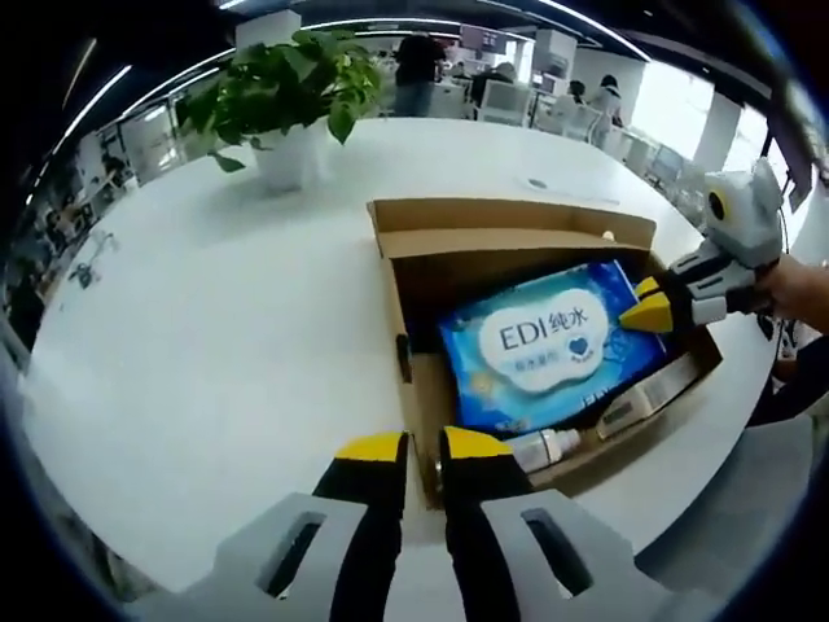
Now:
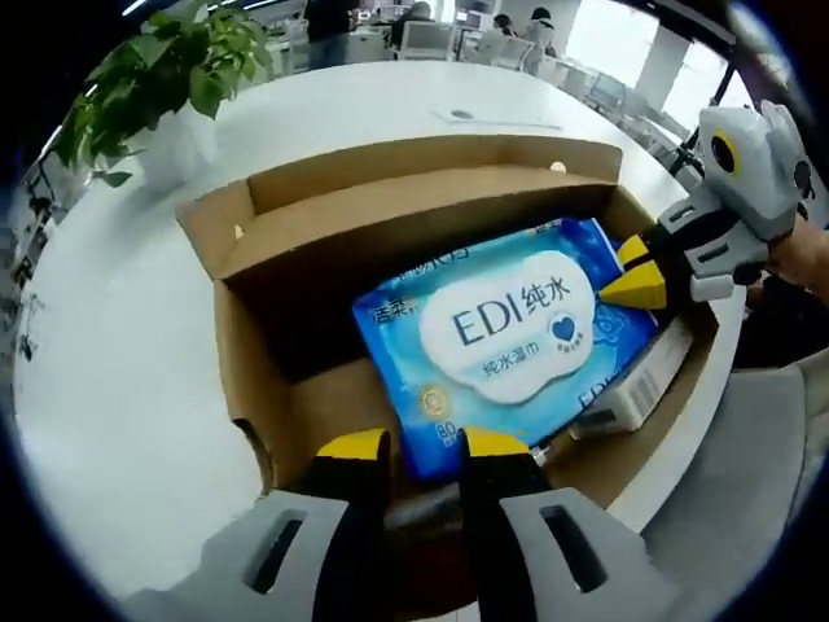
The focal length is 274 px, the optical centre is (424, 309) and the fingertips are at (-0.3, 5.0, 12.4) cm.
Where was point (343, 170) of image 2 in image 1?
[451, 213]
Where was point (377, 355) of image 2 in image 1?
[449, 349]
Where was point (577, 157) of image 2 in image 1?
[623, 228]
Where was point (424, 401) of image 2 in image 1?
[474, 382]
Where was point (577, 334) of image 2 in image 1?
[588, 351]
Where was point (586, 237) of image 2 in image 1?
[608, 276]
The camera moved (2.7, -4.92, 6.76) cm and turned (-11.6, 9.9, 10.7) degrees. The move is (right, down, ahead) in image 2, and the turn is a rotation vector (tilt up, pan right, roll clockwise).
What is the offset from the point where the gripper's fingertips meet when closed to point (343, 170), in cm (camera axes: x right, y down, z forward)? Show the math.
In image 1: (451, 213)
Lens distortion: too large to triangulate
Depth by eye ≈ 22.6 cm
Right of the camera ≈ -7.6 cm
Down from the camera ≈ -13.0 cm
From the fingertips = (right, down, depth) - fingertips = (-7.6, -13.0, 22.6) - (-0.3, 5.0, 12.4) = (-7.3, -18.0, 10.2) cm
Between the fingers? no
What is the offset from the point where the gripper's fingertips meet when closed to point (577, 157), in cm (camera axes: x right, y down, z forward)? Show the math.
In image 1: (623, 228)
Lens distortion: too large to triangulate
Depth by eye ≈ 21.1 cm
Right of the camera ≈ 15.2 cm
Down from the camera ≈ -15.1 cm
From the fingertips = (right, down, depth) - fingertips = (15.2, -15.1, 21.1) - (-0.3, 5.0, 12.4) = (15.5, -20.1, 8.7) cm
Between the fingers? no
